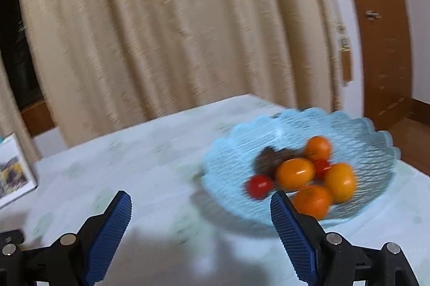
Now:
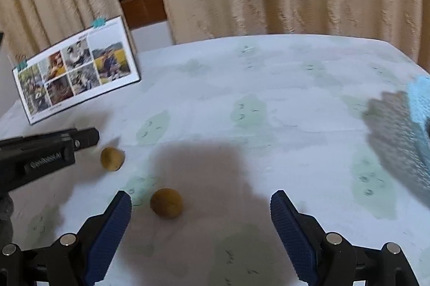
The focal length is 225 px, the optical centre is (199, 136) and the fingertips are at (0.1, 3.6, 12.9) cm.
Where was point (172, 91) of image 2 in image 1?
[57, 194]
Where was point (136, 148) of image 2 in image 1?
[32, 241]
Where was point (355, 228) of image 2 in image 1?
[169, 271]
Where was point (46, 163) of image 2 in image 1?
out of view
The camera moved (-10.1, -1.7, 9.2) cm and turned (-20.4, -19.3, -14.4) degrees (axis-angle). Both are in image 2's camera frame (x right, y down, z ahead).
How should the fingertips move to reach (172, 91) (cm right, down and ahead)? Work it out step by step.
Same point in image 1: (57, 194)
Lens distortion: too large to triangulate
Estimated depth ≈ 35.8 cm
Right of the camera ≈ -4.3 cm
Down from the camera ≈ -7.4 cm
From the fingertips = (right, down, depth) − fingertips = (-4.3, -7.4, 35.8) − (0.1, 3.6, 12.9) = (-4.4, -11.0, 22.9) cm
Between the fingers? no
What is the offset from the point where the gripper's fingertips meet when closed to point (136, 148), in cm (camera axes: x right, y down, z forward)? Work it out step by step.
Same point in image 1: (32, 241)
Lens distortion: too large to triangulate
Estimated depth ≈ 26.4 cm
Right of the camera = (x − centre x) × depth / focal length = (136 − 199) × 26.4 / 225 = -7.4 cm
Down from the camera = (y − centre y) × depth / focal length = (148 − 136) × 26.4 / 225 = 1.4 cm
From the fingertips = (right, down, depth) − fingertips = (-7.4, 1.4, 26.4) − (0.1, 3.6, 12.9) = (-7.5, -2.2, 13.5) cm
Between the fingers? no
